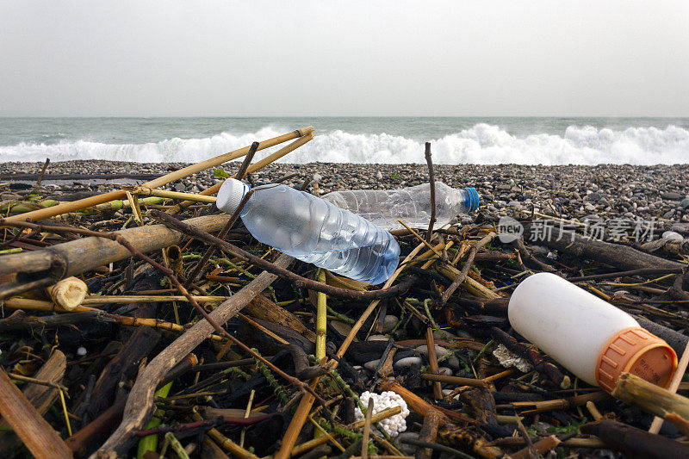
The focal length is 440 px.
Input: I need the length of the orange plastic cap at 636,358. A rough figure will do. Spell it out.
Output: Two inches.
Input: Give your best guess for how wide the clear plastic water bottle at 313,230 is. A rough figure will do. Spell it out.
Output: Three inches.
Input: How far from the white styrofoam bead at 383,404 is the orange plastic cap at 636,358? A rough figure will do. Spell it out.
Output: Seven inches.
